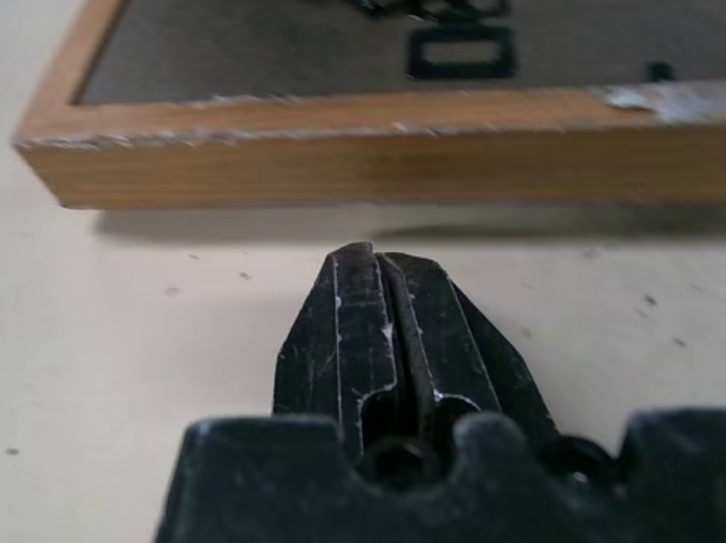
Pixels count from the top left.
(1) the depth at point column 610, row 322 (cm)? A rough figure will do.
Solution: 11 centimeters from the camera.
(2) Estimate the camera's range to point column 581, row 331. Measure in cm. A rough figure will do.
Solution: It's 11 centimeters away.
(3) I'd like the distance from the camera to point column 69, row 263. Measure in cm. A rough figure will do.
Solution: Roughly 13 centimeters from the viewpoint.
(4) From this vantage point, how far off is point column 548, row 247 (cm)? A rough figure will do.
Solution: It's 12 centimeters away.
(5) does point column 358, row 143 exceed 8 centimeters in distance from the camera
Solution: Yep
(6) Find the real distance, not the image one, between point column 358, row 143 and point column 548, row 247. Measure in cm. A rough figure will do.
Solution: The distance is about 4 centimeters.
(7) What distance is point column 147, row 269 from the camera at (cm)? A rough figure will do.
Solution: It's about 12 centimeters away.
